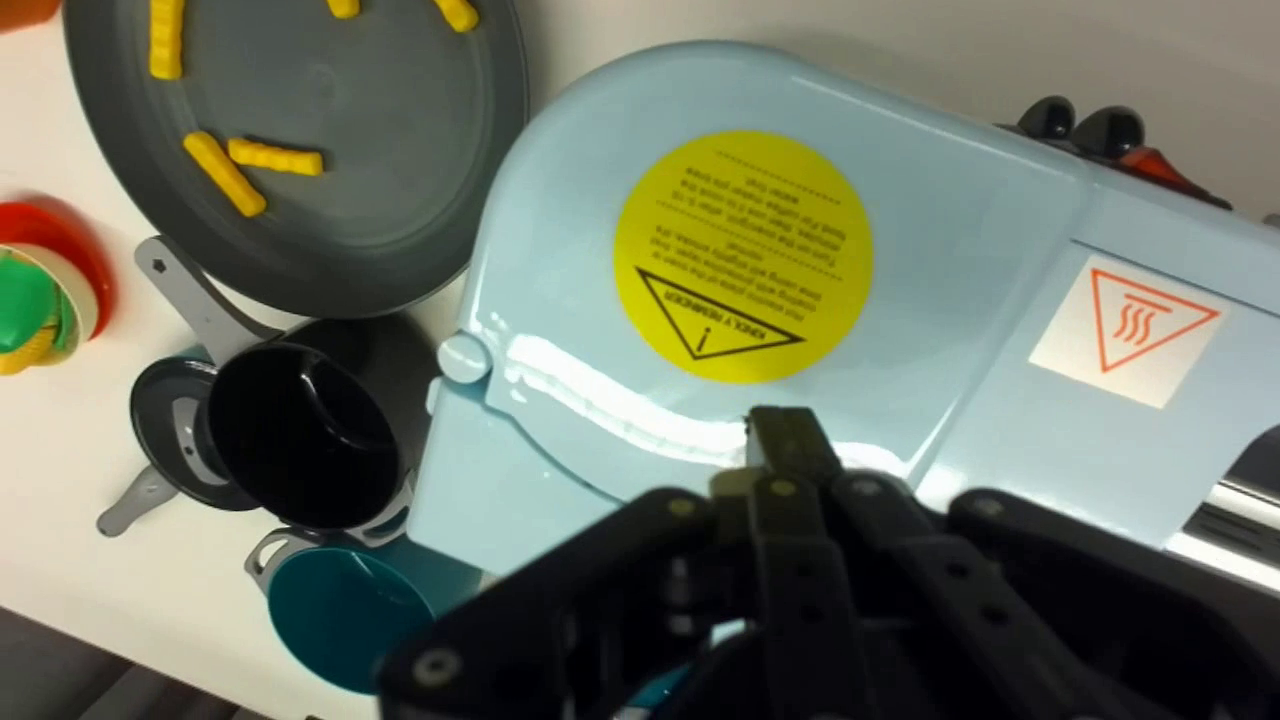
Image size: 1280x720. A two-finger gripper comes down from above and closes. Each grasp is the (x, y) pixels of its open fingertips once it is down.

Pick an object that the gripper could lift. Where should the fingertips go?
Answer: [[283, 125], [288, 183]]

